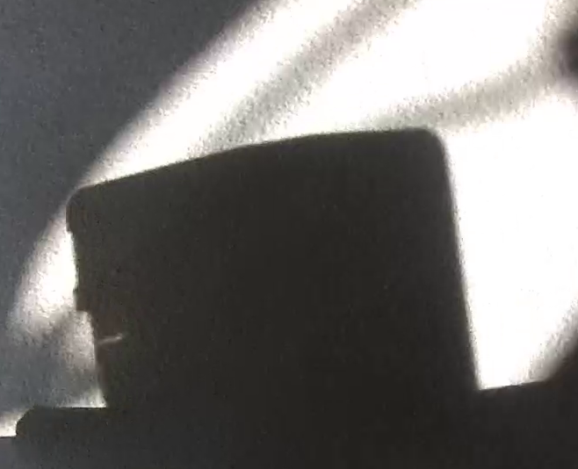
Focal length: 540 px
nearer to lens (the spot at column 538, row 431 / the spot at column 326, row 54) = The spot at column 538, row 431.
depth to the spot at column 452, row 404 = 157 millimeters.
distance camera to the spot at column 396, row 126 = 169 millimeters.
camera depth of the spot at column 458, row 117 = 166 millimeters.
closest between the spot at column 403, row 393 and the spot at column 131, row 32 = The spot at column 403, row 393.
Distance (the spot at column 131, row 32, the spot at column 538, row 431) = 198 millimeters.
